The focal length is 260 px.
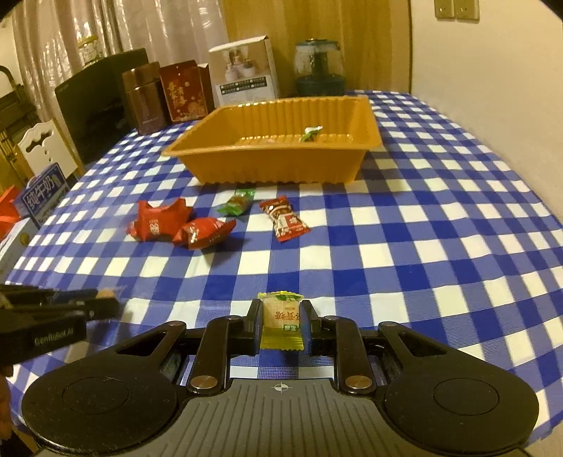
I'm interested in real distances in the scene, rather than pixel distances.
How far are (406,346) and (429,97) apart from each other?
701mm

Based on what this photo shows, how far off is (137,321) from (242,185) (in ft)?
0.69

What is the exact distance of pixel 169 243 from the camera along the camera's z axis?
0.893 ft

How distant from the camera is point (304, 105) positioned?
1.310 ft

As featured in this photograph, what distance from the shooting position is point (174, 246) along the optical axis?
0.27m

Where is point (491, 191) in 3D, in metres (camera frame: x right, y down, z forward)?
(0.282, -0.069, 0.264)

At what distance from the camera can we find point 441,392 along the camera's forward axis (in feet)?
0.15

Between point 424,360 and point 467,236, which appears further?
point 467,236

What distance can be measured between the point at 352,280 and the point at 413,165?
221 millimetres

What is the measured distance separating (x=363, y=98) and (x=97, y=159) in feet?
3.25

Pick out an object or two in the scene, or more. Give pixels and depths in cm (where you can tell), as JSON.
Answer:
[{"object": "milk carton", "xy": [44, 193]}, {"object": "big red packet", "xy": [154, 219], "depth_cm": 26.2}, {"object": "orange tray", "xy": [267, 165], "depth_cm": 30.1}, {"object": "yellow-wrapped snack", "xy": [281, 318], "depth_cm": 12.7}, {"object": "green candy", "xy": [237, 204], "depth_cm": 28.1}, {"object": "red-and-white bar", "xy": [285, 219], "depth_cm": 25.5}]

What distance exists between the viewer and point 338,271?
0.703 feet

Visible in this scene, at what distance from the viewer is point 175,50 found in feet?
3.73

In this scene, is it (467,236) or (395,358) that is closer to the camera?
(395,358)

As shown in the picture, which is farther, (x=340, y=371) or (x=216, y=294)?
(x=216, y=294)

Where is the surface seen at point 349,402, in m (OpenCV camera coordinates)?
(0.015, 0.036, 0.050)

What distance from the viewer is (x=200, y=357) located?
2.62 inches

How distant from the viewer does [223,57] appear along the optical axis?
462mm
